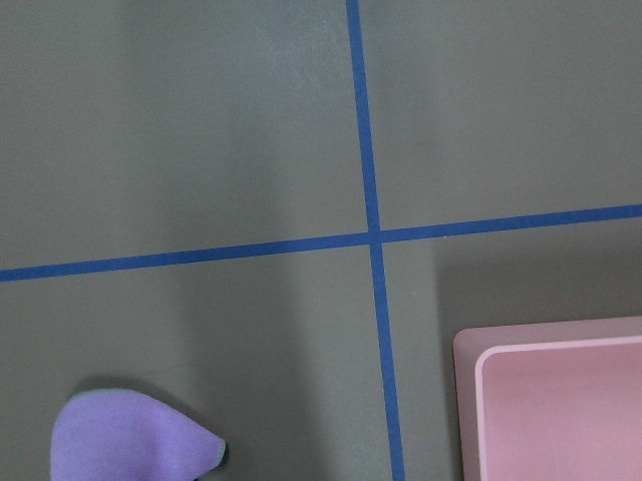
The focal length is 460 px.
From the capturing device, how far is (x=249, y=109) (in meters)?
0.39

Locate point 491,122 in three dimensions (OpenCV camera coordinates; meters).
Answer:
(0.137, -0.095, 0.378)

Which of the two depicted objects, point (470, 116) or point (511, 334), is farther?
point (470, 116)

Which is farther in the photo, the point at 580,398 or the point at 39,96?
the point at 39,96

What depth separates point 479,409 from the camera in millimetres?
276

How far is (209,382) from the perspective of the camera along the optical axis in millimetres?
388

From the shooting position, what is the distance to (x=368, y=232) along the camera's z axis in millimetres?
382

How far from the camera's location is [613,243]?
1.220 feet

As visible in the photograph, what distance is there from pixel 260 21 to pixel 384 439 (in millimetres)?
362

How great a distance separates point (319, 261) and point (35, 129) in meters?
0.27

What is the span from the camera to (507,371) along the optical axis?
373 mm

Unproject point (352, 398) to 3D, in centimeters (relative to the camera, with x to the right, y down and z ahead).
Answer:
(2.5, 13.1, 38.2)

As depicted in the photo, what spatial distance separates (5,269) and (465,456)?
0.41 meters

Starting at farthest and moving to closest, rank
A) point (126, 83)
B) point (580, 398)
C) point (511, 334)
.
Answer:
point (126, 83), point (580, 398), point (511, 334)

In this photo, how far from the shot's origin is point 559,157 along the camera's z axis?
14.75 inches

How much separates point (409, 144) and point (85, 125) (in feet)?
0.90

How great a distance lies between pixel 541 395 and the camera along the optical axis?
0.37 m

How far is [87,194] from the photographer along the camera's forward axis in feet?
1.29

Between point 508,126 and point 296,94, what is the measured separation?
0.17 meters

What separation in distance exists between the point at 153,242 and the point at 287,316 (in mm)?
129

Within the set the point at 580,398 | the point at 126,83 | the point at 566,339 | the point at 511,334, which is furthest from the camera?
the point at 126,83

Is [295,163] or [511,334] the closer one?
[511,334]

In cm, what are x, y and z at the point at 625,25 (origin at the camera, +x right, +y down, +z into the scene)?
(24.5, -17.3, 37.2)
